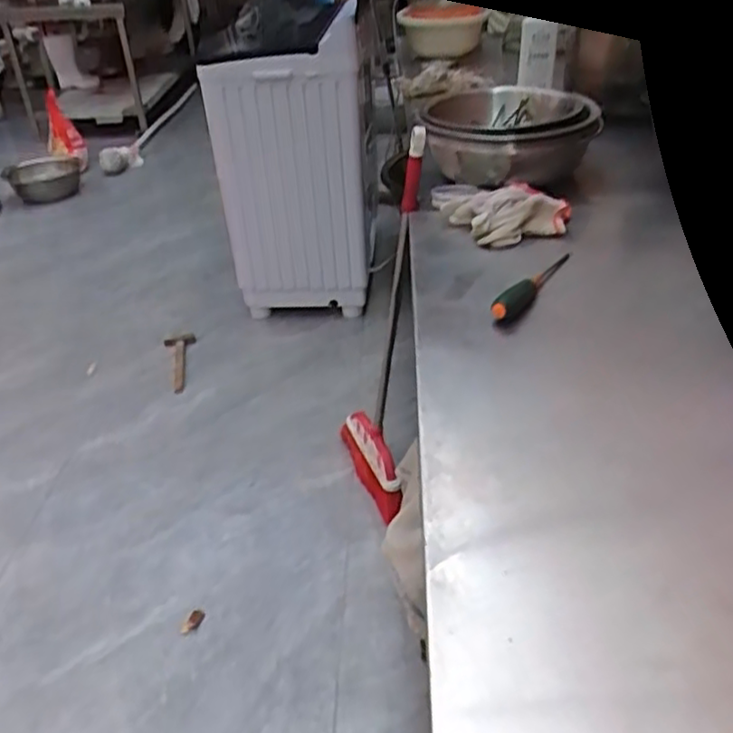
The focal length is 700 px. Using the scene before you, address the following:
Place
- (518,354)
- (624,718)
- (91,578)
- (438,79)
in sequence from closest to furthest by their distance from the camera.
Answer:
1. (624,718)
2. (518,354)
3. (91,578)
4. (438,79)

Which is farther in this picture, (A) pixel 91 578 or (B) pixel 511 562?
(A) pixel 91 578

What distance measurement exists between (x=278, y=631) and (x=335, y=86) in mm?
1532

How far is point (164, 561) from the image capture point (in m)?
1.770

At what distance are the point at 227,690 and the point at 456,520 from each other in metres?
0.959

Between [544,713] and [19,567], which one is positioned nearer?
[544,713]

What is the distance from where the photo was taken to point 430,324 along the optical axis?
93.9cm

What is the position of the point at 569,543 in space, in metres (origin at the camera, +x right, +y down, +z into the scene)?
(0.177, 0.154, 0.612)

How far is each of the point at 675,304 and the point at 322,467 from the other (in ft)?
4.108

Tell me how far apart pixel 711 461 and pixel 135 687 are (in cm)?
125.6

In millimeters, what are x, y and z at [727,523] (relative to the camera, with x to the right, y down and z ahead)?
(323, 141, 630)

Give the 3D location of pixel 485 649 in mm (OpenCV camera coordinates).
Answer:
(90, 214, 533)

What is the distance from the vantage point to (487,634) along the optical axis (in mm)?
542

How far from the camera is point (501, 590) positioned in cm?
58.0

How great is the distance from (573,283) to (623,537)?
483 millimetres

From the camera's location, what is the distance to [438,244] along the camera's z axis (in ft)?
3.919

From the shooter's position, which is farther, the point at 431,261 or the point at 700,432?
the point at 431,261

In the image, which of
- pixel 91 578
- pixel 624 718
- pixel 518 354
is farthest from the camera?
pixel 91 578

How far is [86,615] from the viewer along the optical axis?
1674 millimetres

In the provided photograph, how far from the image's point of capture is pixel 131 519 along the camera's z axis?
186.7cm

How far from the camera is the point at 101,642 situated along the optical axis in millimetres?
1546

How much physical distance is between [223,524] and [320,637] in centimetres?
45.7

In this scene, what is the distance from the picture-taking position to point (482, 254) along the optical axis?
1.102 metres
